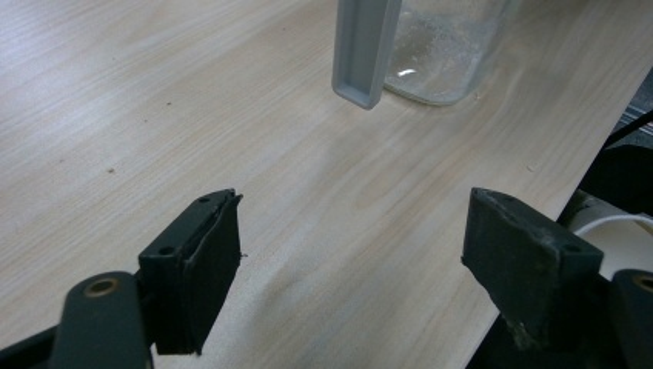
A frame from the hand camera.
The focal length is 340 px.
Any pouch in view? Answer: nope
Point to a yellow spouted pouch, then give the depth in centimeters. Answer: no yellow spouted pouch in this image
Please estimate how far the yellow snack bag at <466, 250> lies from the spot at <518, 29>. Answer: yellow snack bag not found
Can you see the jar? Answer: yep
